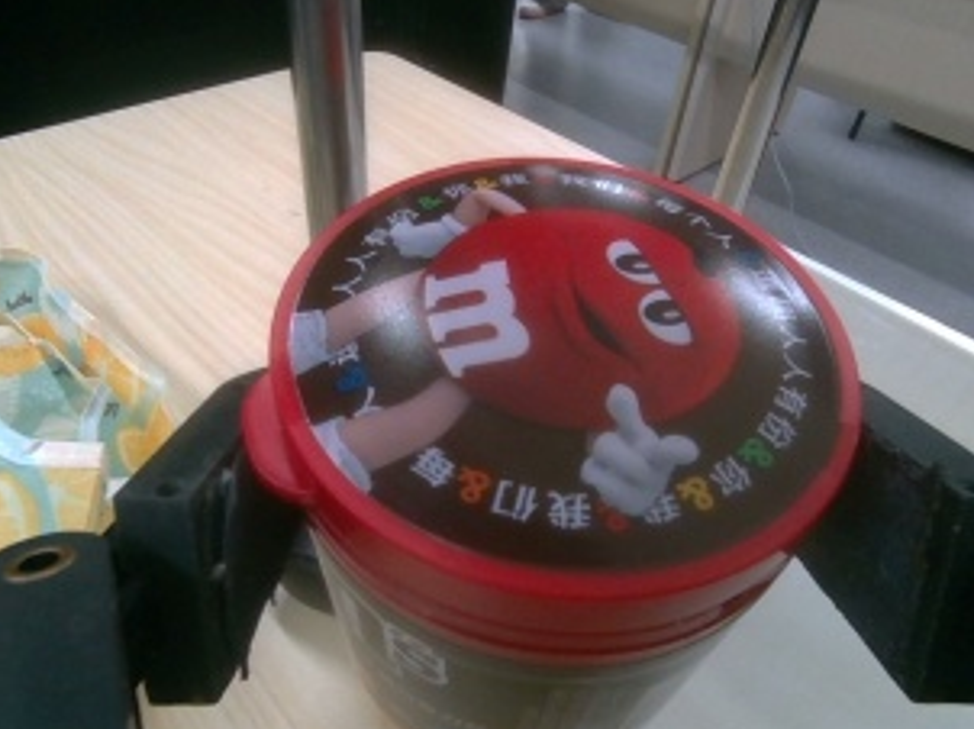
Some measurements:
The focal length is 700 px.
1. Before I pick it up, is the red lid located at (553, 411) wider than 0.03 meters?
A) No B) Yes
B)
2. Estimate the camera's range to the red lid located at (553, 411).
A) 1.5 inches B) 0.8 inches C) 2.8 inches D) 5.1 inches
C)
